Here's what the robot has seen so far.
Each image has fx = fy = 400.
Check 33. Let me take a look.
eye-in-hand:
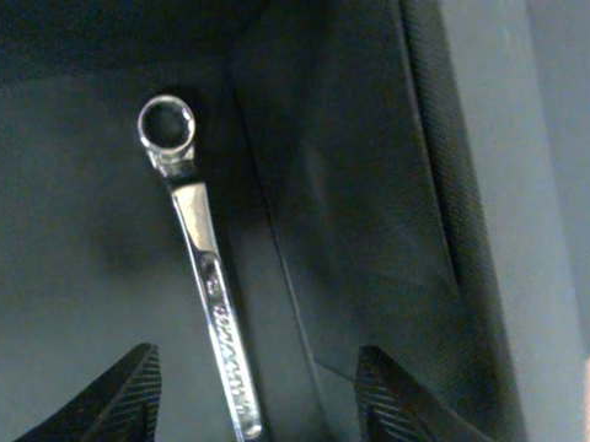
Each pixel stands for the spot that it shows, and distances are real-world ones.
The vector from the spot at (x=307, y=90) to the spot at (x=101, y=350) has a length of 10 centimetres.
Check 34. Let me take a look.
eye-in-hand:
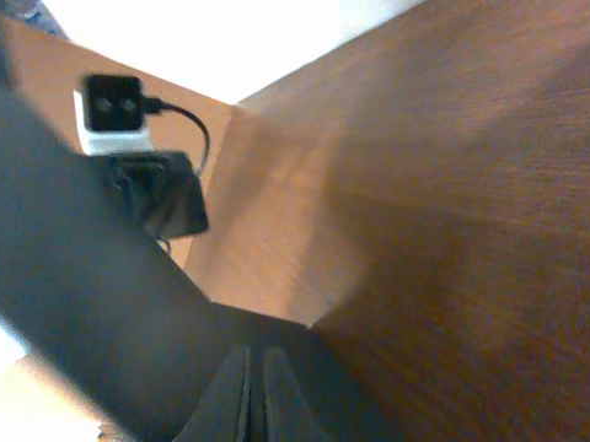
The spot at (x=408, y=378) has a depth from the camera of 21 centimetres.
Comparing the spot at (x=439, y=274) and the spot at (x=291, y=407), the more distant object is the spot at (x=439, y=274).
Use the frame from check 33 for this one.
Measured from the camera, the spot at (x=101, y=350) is 12 centimetres away.
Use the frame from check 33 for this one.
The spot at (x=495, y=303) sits 8 centimetres from the camera.
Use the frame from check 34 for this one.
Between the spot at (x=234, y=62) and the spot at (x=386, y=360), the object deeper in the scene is the spot at (x=234, y=62).
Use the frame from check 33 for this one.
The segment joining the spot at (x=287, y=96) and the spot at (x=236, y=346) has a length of 8 centimetres.
